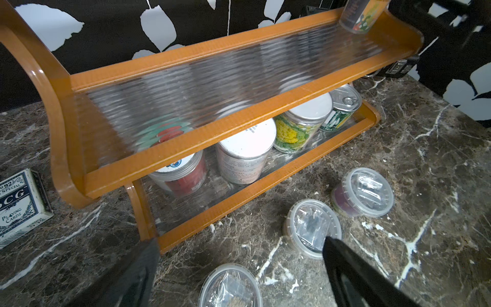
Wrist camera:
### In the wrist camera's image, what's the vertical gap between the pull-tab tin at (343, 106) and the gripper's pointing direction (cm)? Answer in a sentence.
According to the wrist camera, the pull-tab tin at (343, 106) sits relative to the claw's center line at 1.0 cm up.

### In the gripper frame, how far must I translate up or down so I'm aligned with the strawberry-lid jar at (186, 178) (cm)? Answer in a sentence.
In the gripper's frame, the vertical correction needed to align with the strawberry-lid jar at (186, 178) is 4.8 cm down.

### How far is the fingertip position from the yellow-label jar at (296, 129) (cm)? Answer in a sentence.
From the end effector fingertips to the yellow-label jar at (296, 129) it is 21.0 cm.

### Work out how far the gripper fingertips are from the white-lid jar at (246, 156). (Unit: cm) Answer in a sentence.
The gap between the jaw tips and the white-lid jar at (246, 156) is about 12.5 cm.

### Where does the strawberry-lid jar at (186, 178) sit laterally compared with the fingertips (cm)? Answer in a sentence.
Measured left/right from the fingertips, the strawberry-lid jar at (186, 178) sits 7.3 cm to the left.

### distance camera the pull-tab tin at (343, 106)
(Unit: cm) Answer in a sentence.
The pull-tab tin at (343, 106) lies at roughly 31.6 cm from the camera.

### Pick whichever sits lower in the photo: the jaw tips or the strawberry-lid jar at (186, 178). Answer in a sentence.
The jaw tips are lower in the photo.

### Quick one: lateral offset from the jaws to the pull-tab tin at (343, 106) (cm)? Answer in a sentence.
Measured left/right from the fingertips, the pull-tab tin at (343, 106) sits 18.8 cm to the right.

